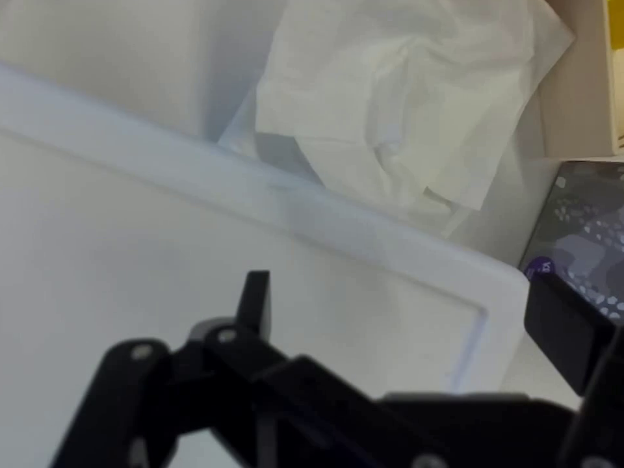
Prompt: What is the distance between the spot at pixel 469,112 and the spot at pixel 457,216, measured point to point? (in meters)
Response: ~0.074 m

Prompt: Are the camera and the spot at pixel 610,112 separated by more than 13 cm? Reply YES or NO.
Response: YES

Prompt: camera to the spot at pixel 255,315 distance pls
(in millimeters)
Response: ~127 mm

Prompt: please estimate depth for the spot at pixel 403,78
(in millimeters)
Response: ~304 mm

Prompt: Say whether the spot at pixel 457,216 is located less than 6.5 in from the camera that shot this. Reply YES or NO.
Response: NO

